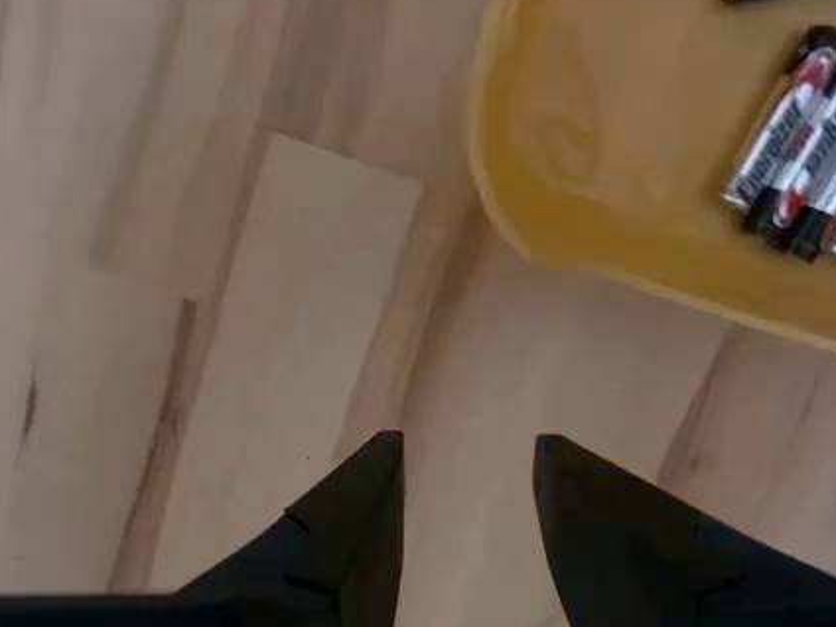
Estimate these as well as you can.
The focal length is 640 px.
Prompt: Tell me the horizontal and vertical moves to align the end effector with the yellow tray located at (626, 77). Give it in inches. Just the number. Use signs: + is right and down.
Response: [1.7, -2.5]

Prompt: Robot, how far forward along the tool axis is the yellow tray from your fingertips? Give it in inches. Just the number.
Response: 2.9

